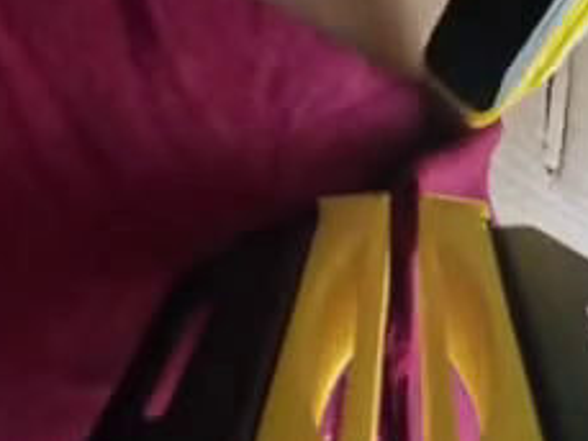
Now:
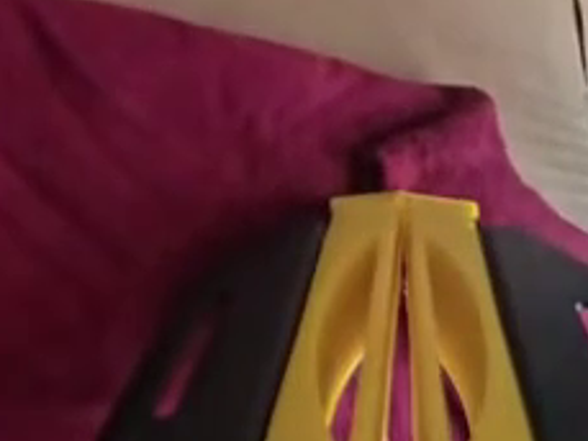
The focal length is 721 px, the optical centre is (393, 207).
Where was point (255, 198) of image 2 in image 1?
[275, 193]
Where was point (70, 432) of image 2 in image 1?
[66, 423]
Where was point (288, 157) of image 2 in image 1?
[310, 154]
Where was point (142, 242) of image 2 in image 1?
[168, 221]
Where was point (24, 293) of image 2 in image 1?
[48, 258]
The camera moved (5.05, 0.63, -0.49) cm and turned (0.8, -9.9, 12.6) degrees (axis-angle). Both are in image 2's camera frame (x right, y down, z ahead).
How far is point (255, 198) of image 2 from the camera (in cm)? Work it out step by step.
In image 1: (275, 193)
Lens distortion: small
With the camera's turn undone = (275, 193) rotated by (-0.8, 9.9, -12.6) degrees = (401, 215)
Shift in x = 401 - 255 = 146 px
Pixels from centre = 401 - 393 = 8 px
Depth = (focal length · move right - pixels from centre · move ahead) / shift = (721 · 5.05 - 8 · (-0.49)) / 146 = (3641.05 - (-3.92)) / 146 = 3644.97 / 146 = 25.0 cm
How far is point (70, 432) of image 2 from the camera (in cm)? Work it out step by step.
In image 1: (66, 423)
Lens distortion: too large to triangulate
Depth by eye ≈ 18.5 cm
